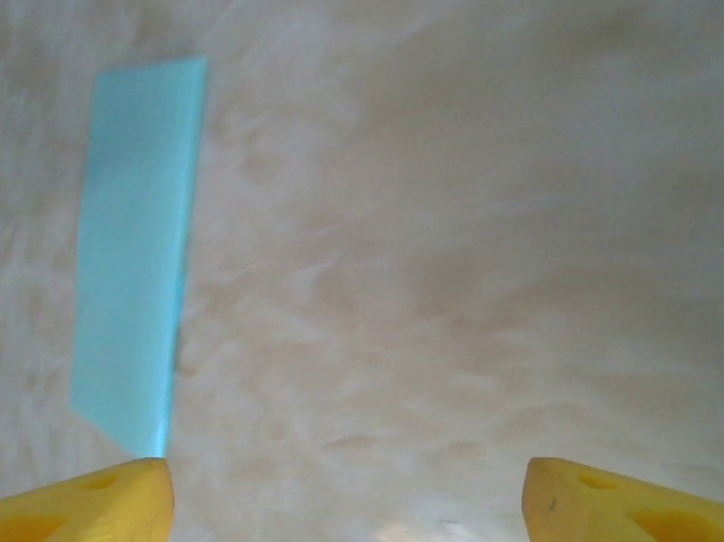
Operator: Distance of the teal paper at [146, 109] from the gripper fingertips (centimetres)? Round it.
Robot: 22 centimetres.
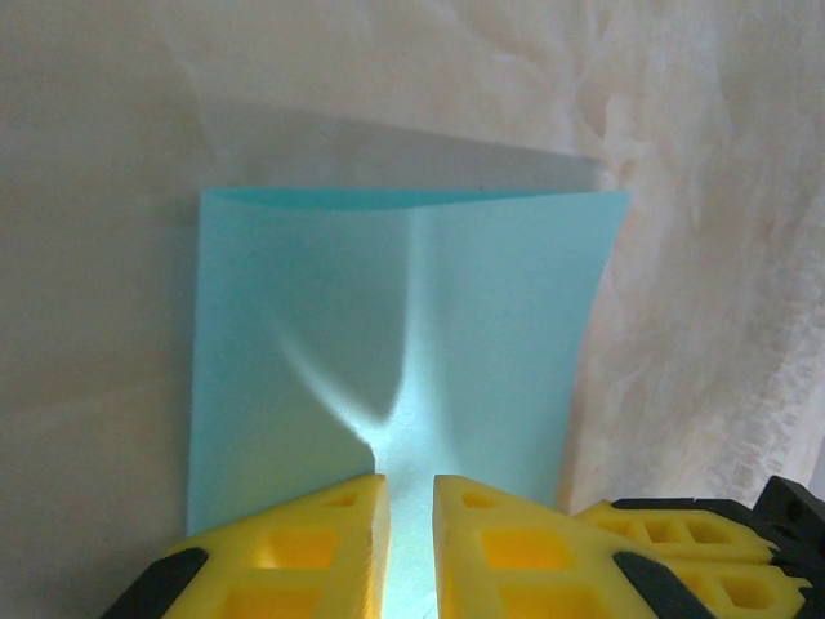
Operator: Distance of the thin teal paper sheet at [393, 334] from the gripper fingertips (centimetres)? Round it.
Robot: 3 centimetres.
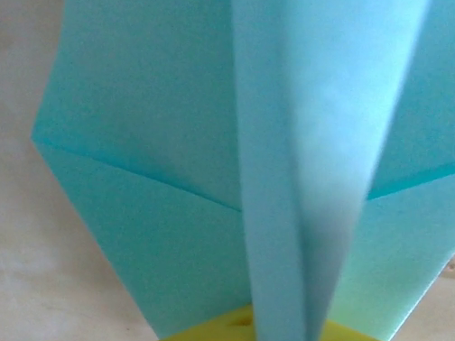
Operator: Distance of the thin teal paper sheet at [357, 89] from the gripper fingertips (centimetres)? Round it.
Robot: 6 centimetres.
